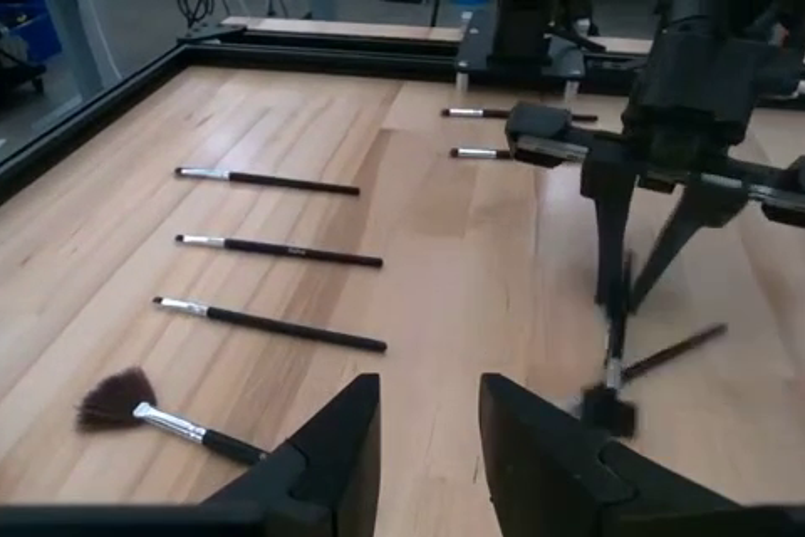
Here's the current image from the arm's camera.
Does the thin dark brush handle at [223, 316] lie left or right of the jaws? Use a full sentence.
Horizontally, the thin dark brush handle at [223, 316] is offset from the gripper to the left.
Report the distance the thin dark brush handle at [223, 316] lies ahead of the fingertips along the gripper's heading. Report lengths in centimetres. Use a full sentence.
The remaining forward travel before the fingers are even with the thin dark brush handle at [223, 316] is 18.6 centimeters.
